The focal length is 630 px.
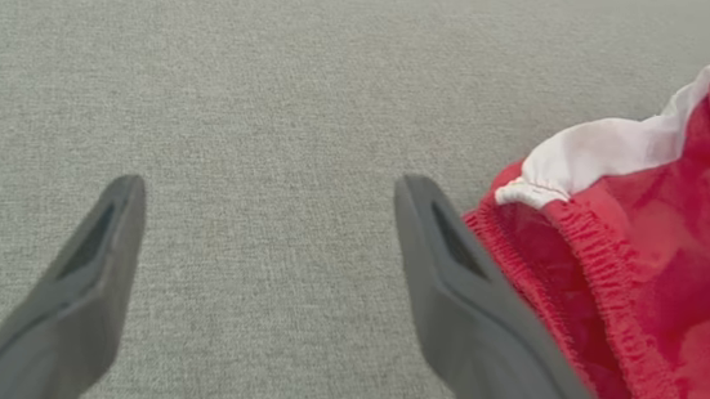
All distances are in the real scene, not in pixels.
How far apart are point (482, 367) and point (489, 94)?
29.3cm

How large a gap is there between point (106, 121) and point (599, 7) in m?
0.40

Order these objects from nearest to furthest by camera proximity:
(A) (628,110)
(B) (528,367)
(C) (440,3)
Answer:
(B) (528,367)
(A) (628,110)
(C) (440,3)

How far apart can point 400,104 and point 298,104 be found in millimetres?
55

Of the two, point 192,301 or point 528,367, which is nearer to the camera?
point 528,367

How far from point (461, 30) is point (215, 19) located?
0.527ft

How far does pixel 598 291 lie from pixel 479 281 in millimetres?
141

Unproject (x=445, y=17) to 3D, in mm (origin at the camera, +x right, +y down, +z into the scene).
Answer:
(59, -121, 417)

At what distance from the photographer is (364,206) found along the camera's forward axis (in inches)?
10.67

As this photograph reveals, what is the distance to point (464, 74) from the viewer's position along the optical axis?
36.1 cm

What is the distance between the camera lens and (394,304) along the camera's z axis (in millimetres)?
246

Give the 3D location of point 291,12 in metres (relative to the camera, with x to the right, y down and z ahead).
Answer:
(-0.037, -0.112, 0.365)

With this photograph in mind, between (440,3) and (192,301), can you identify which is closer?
(192,301)

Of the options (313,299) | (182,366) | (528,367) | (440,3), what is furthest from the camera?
(440,3)

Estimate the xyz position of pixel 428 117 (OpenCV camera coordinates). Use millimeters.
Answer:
(36, -42, 323)

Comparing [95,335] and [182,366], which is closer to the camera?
[95,335]

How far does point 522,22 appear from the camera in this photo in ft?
1.45

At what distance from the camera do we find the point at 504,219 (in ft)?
0.77

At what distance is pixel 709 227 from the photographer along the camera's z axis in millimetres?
235

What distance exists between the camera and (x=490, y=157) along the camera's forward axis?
315 mm

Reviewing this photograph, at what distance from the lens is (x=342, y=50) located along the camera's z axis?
34.6cm

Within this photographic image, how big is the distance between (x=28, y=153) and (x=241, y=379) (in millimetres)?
124

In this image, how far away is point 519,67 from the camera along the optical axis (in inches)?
15.19
